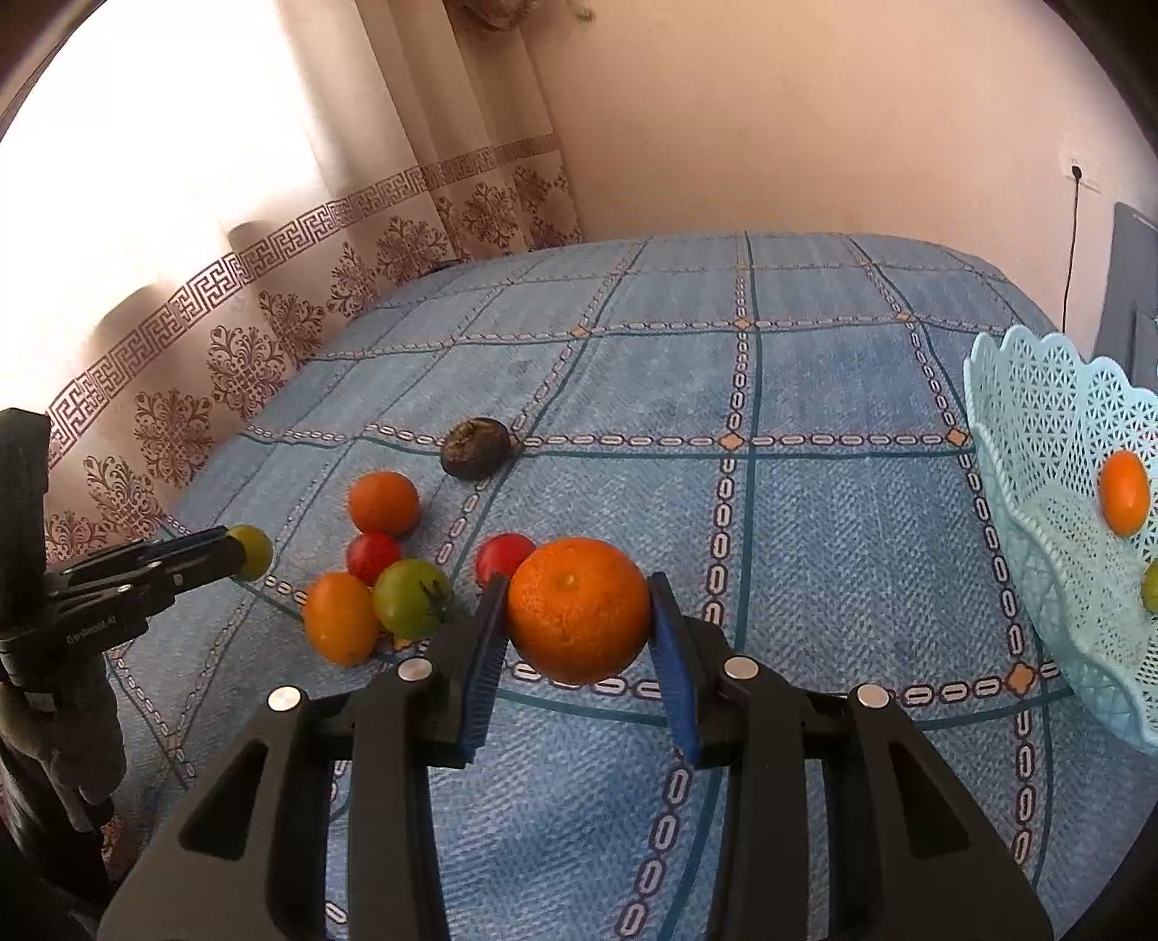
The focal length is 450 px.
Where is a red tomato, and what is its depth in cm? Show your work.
Location: (504, 550)
Edges: (477, 583), (520, 534)
Span in pixels = sqrt((520 - 477)**2 + (583 - 534)**2) = 65 px
Actual span ~ 2.7 cm
Depth = focal length * actual span / span in pixels = 450 * 2.7 / 65 = 18.7 cm
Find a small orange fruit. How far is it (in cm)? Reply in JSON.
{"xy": [383, 498], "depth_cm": 21.0}
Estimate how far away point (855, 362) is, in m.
0.229
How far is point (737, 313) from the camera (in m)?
0.304
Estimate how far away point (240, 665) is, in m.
0.176
